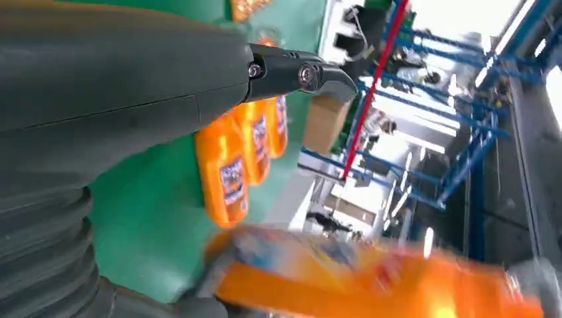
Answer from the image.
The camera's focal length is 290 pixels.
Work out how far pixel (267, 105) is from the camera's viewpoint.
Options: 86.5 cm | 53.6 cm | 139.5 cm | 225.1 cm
53.6 cm

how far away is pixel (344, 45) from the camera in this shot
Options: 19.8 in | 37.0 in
37.0 in

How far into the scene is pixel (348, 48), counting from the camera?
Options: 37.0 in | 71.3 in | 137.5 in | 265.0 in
37.0 in

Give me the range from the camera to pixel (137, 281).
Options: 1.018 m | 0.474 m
0.474 m

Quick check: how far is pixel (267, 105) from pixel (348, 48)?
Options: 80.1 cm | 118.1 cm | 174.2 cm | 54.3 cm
54.3 cm

